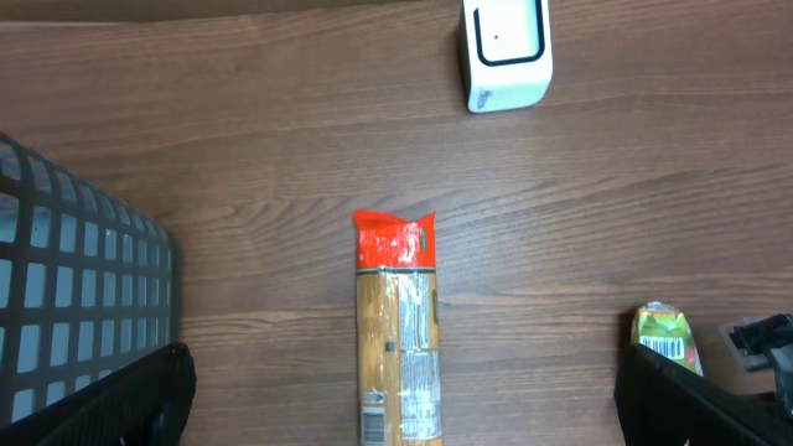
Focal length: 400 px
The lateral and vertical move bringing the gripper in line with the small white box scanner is 11.1 centimetres right and 7.5 centimetres up.
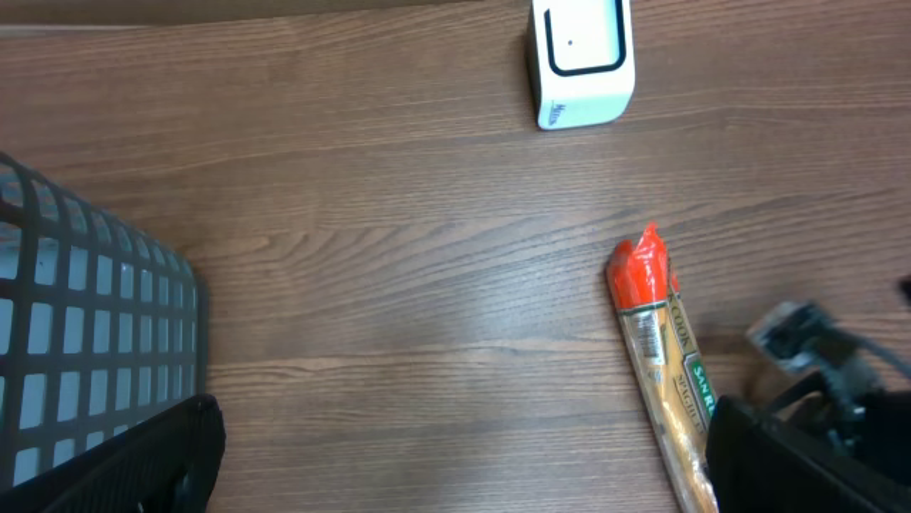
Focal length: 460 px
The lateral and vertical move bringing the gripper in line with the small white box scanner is 11.1 centimetres right and 7.5 centimetres up.
